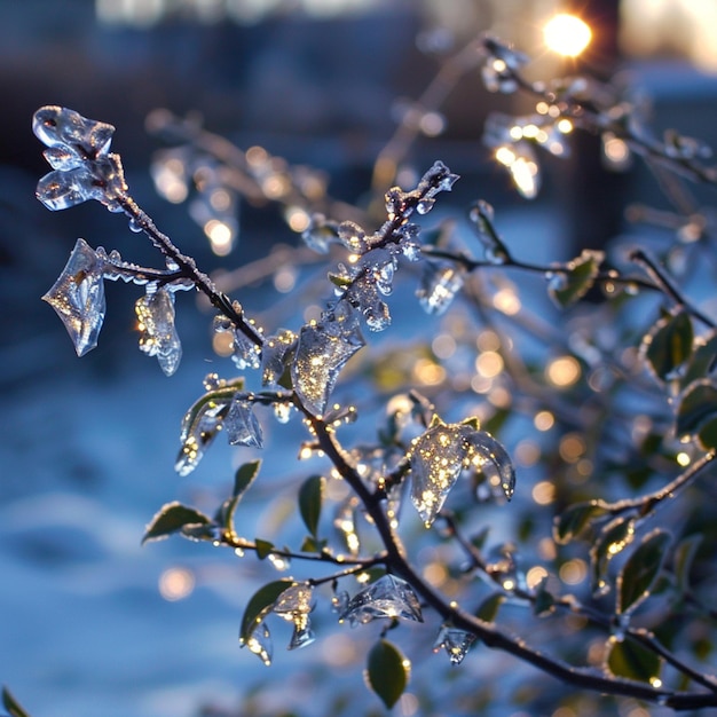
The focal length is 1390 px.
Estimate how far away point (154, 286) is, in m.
0.344
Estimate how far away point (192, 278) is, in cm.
34.3
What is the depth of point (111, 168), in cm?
32.8
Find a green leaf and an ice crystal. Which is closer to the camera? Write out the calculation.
Green leaf: pixel (641, 570), depth ≈ 42.7 cm
Ice crystal: pixel (80, 297), depth ≈ 33.6 cm
Compare the depths: 33.6 < 42.7
Closer: ice crystal
